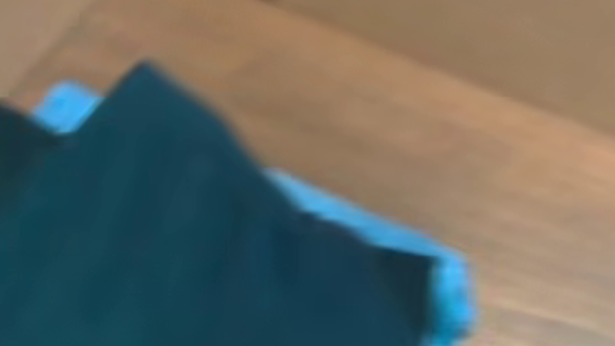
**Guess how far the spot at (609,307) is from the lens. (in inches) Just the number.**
18

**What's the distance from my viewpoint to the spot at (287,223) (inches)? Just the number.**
14

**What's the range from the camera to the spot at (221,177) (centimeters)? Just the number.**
36

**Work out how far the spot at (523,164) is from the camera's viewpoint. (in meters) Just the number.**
0.52

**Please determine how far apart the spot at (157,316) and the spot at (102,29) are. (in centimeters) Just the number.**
32

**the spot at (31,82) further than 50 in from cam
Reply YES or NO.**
NO

